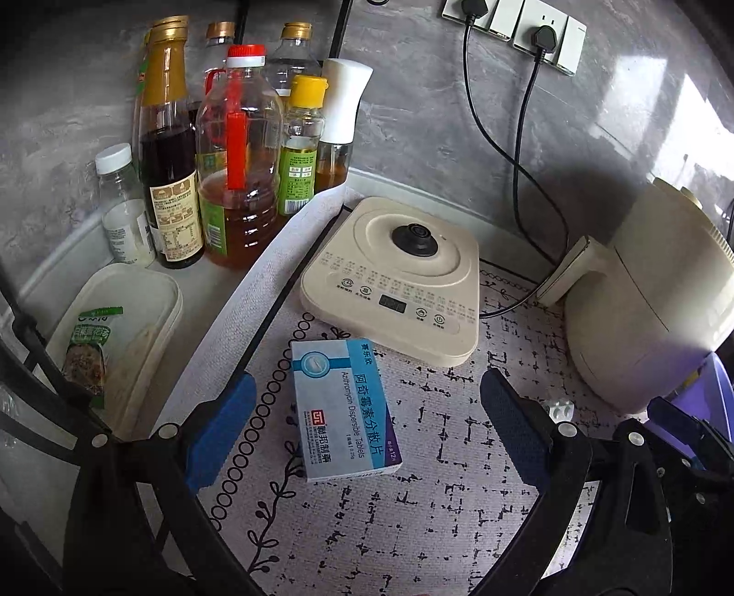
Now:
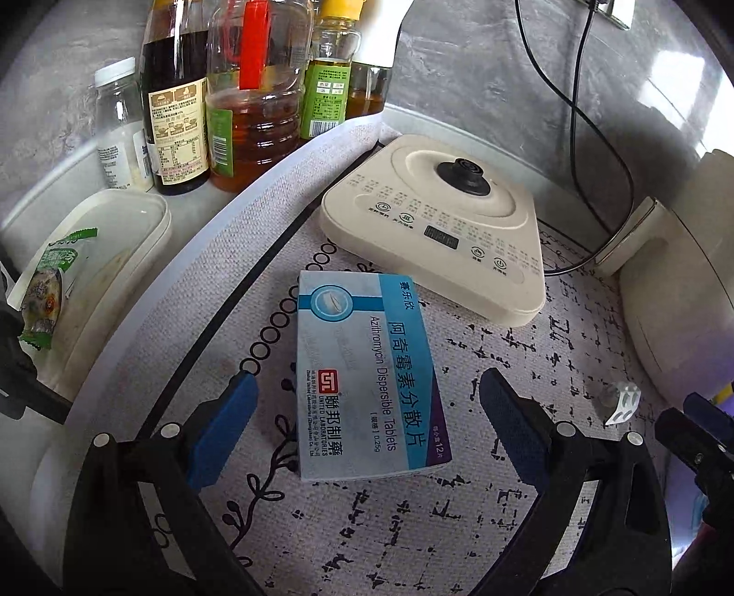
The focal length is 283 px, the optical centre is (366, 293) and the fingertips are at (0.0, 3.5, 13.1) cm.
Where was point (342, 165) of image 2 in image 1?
[314, 234]
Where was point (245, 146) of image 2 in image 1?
[235, 233]
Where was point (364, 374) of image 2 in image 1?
[340, 411]
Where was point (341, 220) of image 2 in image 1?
[316, 298]
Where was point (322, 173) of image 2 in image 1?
[298, 245]
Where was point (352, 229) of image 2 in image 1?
[325, 305]
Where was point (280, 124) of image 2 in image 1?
[262, 213]
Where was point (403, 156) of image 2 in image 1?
[364, 225]
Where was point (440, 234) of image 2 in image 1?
[391, 301]
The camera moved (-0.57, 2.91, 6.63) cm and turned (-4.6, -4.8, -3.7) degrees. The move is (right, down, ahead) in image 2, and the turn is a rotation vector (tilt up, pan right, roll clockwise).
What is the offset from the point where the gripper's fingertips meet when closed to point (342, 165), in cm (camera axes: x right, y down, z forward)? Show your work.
Same point in image 1: (314, 234)
Lens distortion: too large to triangulate
Depth by eye ~ 25.7 cm
Right of the camera ~ -2.3 cm
Down from the camera ~ -12.6 cm
From the fingertips = (right, down, depth) - fingertips = (-2.3, -12.6, 25.7) - (0.0, 3.5, 13.1) = (-2.3, -16.1, 12.6) cm
Between the fingers? no
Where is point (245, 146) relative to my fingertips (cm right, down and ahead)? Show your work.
Same point in image 1: (235, 233)
Lens distortion: too large to triangulate
Depth by eye ~ 18.1 cm
Right of the camera ~ -9.3 cm
Down from the camera ~ -11.3 cm
From the fingertips = (right, down, depth) - fingertips = (-9.3, -11.3, 18.1) - (0.0, 3.5, 13.1) = (-9.3, -14.8, 5.0) cm
Between the fingers? no
